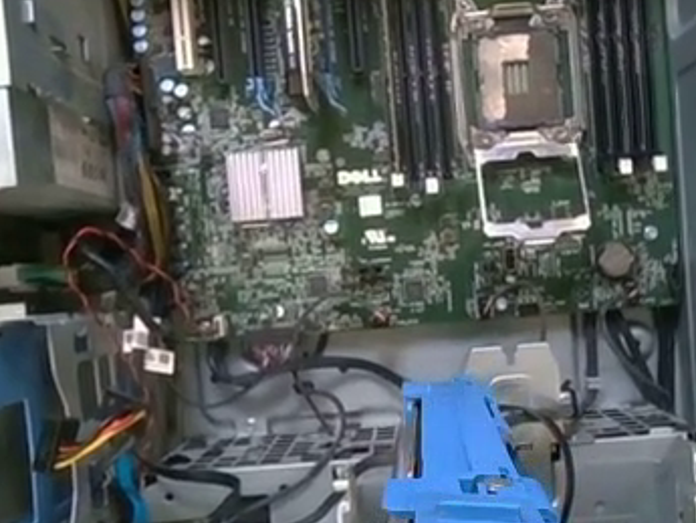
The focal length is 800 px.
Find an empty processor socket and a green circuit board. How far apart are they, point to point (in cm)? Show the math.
Empty processor socket: pixel (519, 73), depth ≈ 48.3 cm
Green circuit board: pixel (408, 130), depth ≈ 48.4 cm
Offset in the image plane ≈ 7.5 cm
Depth offset = 48.4 - 48.3 = 0.1 cm
Total distance = √(offset in the image plane² + depth offset²) = √(7.5² + 0.1²) = 7.5 cm
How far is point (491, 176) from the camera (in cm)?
48.6
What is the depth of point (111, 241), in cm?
42.9
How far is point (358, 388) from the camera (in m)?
0.507
